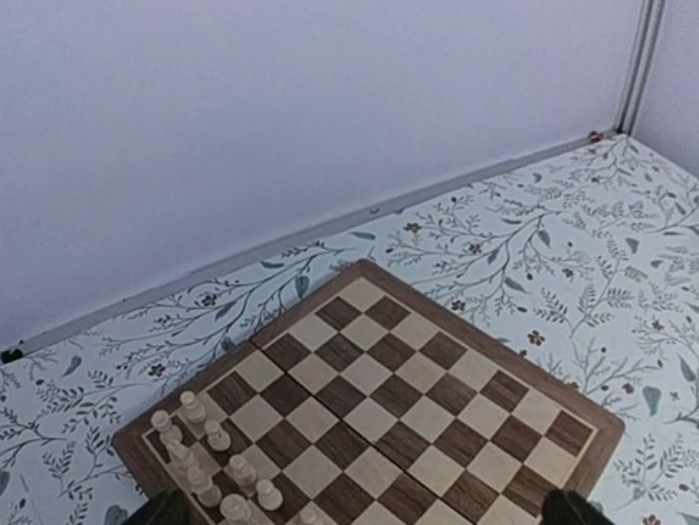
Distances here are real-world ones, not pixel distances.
range the spot at (637, 518) to the spot at (184, 216): 49.5 centimeters.
direct distance the spot at (659, 397)–the spot at (542, 343): 12.4 centimeters.
farther one between the spot at (637, 518) and the spot at (121, 284): The spot at (121, 284).
the spot at (542, 343) distance to camera: 42.5 centimeters.
